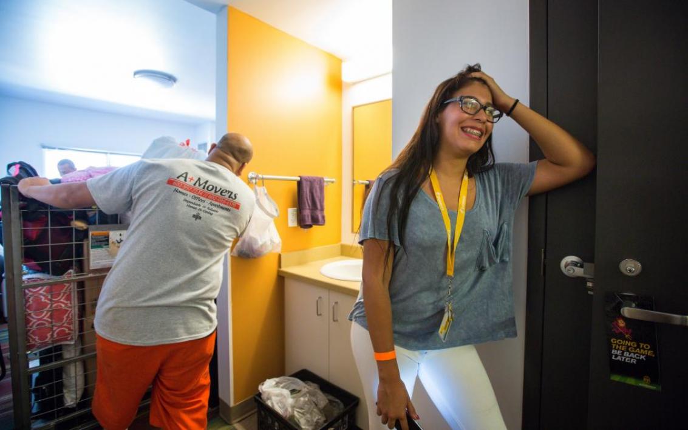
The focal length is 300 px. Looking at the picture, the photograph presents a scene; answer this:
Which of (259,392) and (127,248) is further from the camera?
(259,392)

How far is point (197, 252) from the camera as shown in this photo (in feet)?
3.90

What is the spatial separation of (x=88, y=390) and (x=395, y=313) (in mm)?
1693

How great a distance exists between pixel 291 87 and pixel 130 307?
1.59 metres

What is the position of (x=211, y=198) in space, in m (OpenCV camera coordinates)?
(-0.53, -0.06, 1.21)

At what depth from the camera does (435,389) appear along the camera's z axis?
36.4 inches

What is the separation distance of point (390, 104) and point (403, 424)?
73.9 inches

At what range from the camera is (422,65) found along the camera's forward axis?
1256 mm

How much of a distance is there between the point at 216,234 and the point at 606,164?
1.29 meters

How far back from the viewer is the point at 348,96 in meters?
2.37

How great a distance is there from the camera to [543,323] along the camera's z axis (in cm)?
102

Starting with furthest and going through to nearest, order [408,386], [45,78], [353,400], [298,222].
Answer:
[45,78]
[298,222]
[353,400]
[408,386]

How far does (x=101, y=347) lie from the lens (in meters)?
1.11

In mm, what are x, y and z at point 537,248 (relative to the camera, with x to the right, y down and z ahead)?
(654, 114, 1024)

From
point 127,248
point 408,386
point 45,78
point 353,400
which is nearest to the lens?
point 408,386

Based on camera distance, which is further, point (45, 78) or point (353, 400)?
point (45, 78)

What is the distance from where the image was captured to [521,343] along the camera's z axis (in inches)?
41.9

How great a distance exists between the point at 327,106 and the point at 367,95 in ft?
1.01

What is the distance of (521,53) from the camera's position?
1.04 metres

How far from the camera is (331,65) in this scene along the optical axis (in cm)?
231

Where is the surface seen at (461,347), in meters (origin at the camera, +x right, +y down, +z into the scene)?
(0.36, 0.41, 0.93)

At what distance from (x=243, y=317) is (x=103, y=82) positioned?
11.0 ft

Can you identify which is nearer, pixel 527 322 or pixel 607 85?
pixel 607 85
